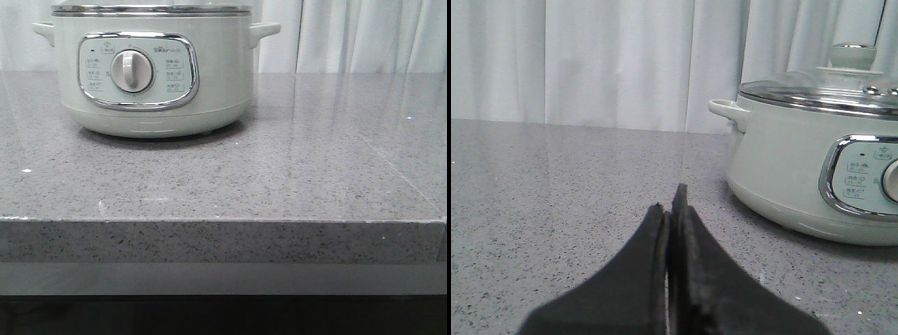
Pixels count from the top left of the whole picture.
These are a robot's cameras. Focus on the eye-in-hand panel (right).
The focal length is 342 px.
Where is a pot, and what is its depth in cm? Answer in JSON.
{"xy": [800, 168], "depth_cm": 31.4}
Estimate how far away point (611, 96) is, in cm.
76.3
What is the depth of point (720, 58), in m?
0.75
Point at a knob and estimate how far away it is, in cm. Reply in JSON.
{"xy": [852, 55], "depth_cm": 36.8}
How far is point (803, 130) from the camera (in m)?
0.31
